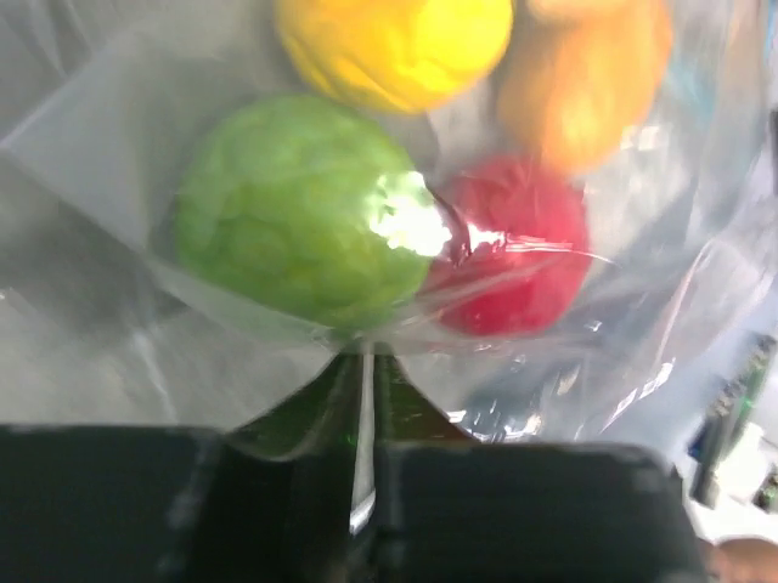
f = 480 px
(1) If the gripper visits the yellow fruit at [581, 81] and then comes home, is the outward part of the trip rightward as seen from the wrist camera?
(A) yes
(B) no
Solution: A
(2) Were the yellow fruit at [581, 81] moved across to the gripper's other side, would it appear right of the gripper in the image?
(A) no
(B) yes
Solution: A
